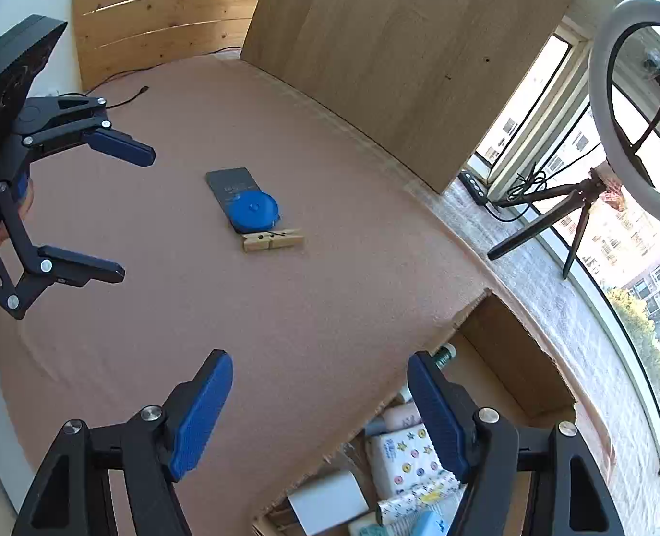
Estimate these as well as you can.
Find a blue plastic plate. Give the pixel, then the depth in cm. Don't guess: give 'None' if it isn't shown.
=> None
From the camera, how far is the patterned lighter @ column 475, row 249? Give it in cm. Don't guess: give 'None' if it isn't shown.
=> None
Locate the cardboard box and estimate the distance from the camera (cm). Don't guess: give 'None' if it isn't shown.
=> column 515, row 352, 23.9 centimetres
